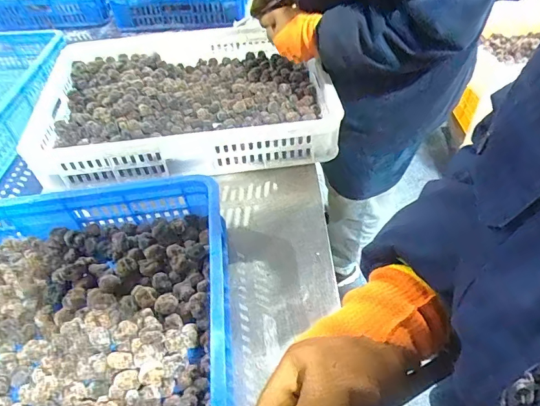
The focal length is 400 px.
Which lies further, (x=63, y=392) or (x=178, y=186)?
(x=178, y=186)

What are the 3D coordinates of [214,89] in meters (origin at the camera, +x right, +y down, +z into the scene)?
(-0.128, -0.261, 0.918)

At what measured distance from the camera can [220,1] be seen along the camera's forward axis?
1.145 m

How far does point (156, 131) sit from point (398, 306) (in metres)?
0.651

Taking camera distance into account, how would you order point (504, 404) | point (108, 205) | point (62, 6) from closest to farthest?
1. point (504, 404)
2. point (108, 205)
3. point (62, 6)

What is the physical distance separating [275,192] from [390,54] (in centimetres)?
30.6

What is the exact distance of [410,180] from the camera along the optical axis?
1.053 metres

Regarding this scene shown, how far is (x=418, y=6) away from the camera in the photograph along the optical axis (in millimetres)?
571

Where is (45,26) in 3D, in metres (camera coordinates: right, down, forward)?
(-0.681, -0.535, 1.213)

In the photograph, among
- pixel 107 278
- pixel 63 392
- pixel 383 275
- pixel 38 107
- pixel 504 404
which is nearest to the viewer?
pixel 504 404

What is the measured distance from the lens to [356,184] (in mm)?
979

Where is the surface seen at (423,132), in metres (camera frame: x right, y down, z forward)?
(0.339, -0.156, 0.884)

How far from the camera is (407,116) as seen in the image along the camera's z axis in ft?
2.772

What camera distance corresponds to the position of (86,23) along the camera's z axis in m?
1.193

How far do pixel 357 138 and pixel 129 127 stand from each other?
47.3cm

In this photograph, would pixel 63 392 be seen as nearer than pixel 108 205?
Yes

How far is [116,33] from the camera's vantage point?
47.49 inches

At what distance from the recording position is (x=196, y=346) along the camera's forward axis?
541 millimetres

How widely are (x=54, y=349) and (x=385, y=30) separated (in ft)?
2.130

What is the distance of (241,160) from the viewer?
2.519 feet

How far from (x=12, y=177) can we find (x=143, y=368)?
524mm

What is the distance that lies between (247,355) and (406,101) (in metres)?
0.578
